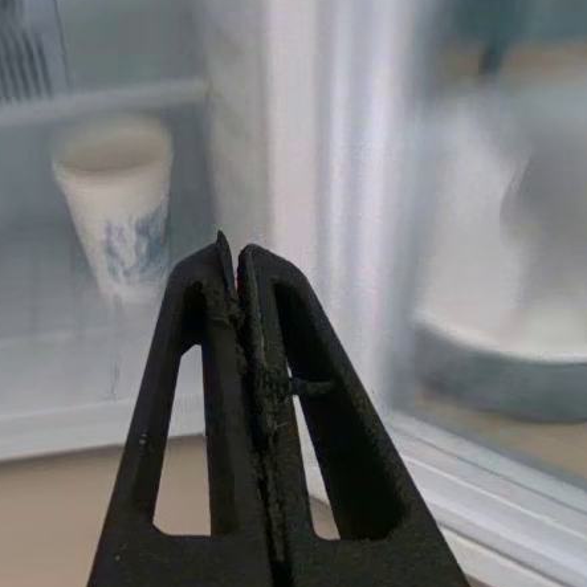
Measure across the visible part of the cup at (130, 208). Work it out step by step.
True size ~ 6.3 cm
Edges: (68, 208), (168, 208)
Size in pixels = 168 - 68 = 100 px
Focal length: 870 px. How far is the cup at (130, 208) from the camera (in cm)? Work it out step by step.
Distance from the camera = focal length * true size / size in pixels = 870 * 6.3 / 100 = 54.8 cm
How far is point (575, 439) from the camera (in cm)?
53.3
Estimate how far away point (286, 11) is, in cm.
32.3
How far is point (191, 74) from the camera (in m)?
0.606
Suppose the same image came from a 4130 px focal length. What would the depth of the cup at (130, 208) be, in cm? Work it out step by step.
Distance from the camera = focal length * true size / size in pixels = 4130 * 6.3 / 100 = 260.2 cm
